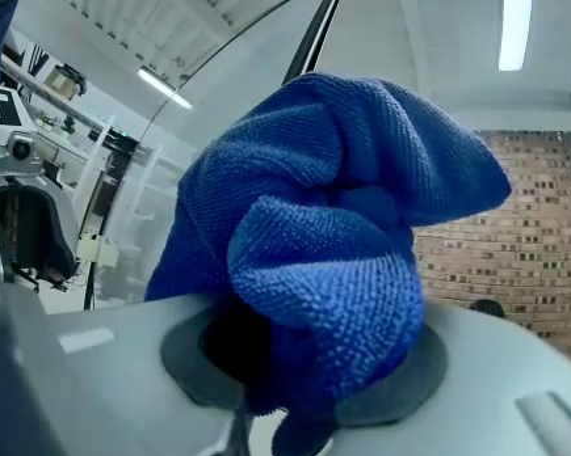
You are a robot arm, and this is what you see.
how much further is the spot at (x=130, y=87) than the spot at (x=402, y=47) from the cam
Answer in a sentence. Subtracting the depth of the spot at (x=402, y=47) from that of the spot at (x=130, y=87) gives 3.7 feet.
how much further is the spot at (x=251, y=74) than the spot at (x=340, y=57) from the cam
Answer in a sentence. Subtracting the depth of the spot at (x=340, y=57) from that of the spot at (x=251, y=74) gives 1.4 feet.
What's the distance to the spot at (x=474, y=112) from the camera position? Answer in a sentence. The camera sees the spot at (x=474, y=112) at a depth of 3.2 feet.
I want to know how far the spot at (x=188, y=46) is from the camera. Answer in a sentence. The z-distance from the camera to the spot at (x=188, y=46) is 4.9 feet.
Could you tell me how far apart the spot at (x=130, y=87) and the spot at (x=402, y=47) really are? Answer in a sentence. The Euclidean distance from the spot at (x=130, y=87) to the spot at (x=402, y=47) measures 11.7 feet.
